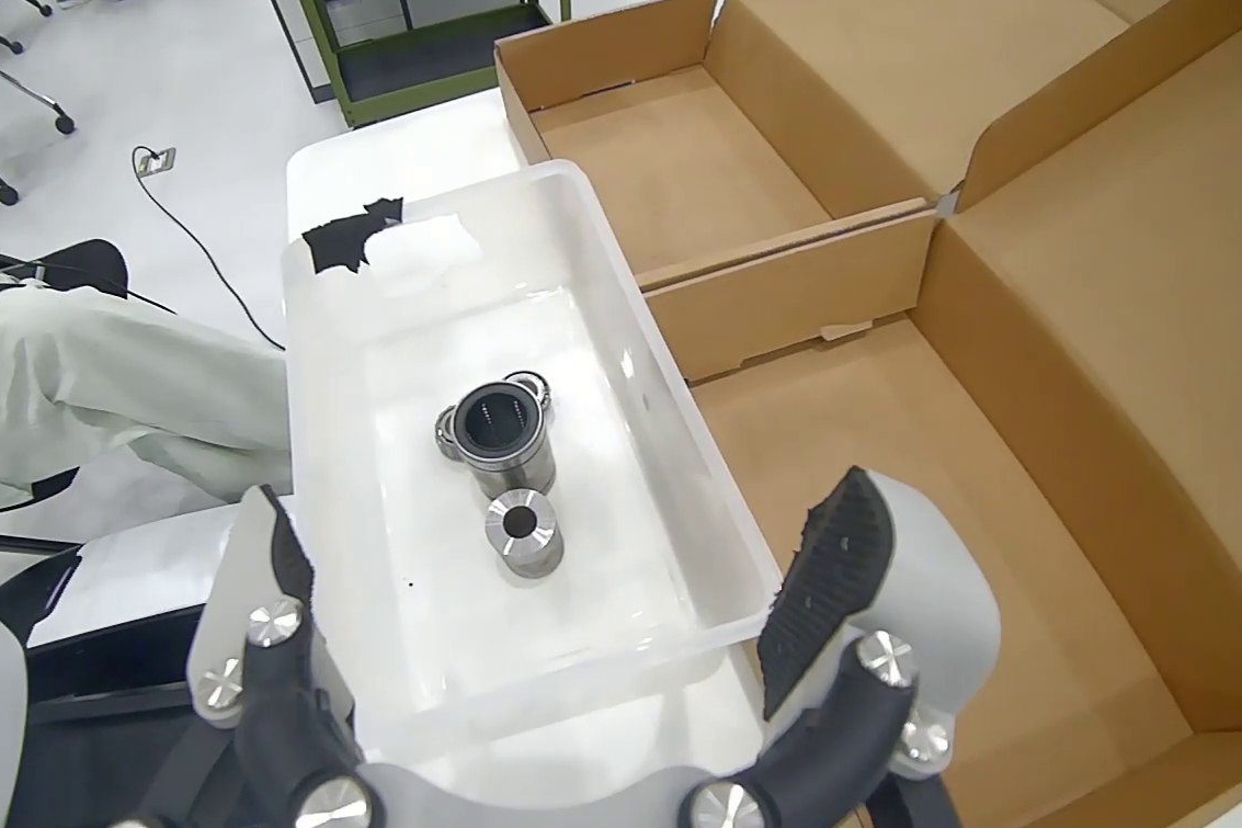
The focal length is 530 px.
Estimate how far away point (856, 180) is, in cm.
36.4
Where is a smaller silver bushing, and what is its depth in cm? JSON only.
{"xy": [524, 541], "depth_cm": 27.1}
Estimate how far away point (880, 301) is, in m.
0.33
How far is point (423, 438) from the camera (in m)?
0.36
